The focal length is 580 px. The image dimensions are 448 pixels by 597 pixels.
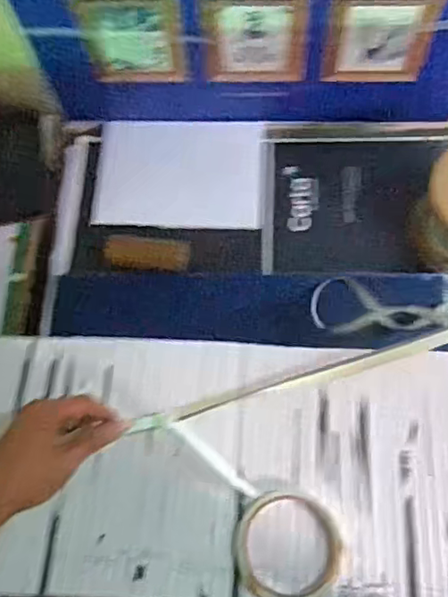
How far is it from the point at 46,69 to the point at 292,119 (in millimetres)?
358

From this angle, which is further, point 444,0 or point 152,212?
point 152,212

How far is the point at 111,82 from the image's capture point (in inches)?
32.60

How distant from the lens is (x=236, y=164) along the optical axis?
854mm

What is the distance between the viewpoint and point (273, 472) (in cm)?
53.3

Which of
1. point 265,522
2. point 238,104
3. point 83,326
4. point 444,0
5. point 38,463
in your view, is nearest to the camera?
point 38,463

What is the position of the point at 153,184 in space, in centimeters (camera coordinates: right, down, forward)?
(-10.4, -16.7, 85.1)

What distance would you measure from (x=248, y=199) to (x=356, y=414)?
39.2 cm

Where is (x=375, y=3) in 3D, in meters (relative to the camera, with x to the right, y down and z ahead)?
(0.175, -0.342, 0.658)

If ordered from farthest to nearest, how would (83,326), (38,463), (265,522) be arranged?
1. (83,326)
2. (265,522)
3. (38,463)

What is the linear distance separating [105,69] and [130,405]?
1.588 ft

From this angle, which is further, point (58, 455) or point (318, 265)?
point (318, 265)

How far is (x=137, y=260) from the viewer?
79.5 centimetres

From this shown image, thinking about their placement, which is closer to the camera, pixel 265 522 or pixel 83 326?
pixel 265 522

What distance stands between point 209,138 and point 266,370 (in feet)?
1.476

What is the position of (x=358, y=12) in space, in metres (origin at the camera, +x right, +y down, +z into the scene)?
(0.158, -0.338, 0.673)

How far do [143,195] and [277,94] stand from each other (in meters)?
0.245

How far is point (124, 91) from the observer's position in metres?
0.847

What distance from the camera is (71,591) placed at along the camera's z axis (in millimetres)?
509

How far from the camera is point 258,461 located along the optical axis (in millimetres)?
538

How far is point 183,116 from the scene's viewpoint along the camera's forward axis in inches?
34.72

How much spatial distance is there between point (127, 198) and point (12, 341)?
0.329 m

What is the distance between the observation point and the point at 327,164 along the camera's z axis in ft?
2.750
